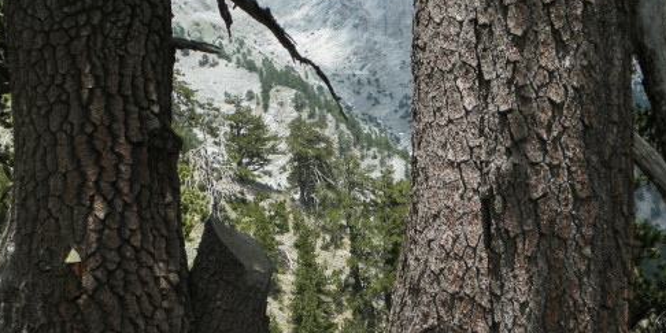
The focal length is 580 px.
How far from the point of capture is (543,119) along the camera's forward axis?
5.00ft

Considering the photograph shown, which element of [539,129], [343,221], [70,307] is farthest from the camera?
[343,221]

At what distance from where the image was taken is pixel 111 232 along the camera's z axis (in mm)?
2079

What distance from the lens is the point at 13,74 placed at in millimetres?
2215

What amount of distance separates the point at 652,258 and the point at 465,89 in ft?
20.1

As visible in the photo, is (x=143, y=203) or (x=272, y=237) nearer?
(x=143, y=203)

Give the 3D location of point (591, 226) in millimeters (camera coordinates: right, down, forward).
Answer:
(646, 152, 1535)

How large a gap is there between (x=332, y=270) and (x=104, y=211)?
45293 mm

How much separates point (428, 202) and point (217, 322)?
3.72ft

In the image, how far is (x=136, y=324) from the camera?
2094mm

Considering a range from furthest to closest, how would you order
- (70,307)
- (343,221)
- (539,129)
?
(343,221) → (70,307) → (539,129)

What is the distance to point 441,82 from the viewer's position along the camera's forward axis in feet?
5.35

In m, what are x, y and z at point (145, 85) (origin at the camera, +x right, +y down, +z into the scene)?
(-0.73, -0.31, 2.19)

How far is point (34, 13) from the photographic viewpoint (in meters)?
2.11

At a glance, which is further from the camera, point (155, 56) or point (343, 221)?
point (343, 221)

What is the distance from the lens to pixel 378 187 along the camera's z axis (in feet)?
141

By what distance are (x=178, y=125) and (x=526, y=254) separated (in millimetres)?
11976

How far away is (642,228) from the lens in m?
6.63

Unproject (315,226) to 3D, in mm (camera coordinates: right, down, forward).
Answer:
(-1625, 5395, 52064)

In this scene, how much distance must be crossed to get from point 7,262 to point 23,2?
3.33 ft

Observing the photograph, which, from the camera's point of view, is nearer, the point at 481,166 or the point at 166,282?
the point at 481,166

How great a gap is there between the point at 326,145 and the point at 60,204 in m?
54.1

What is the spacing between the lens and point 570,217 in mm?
1519
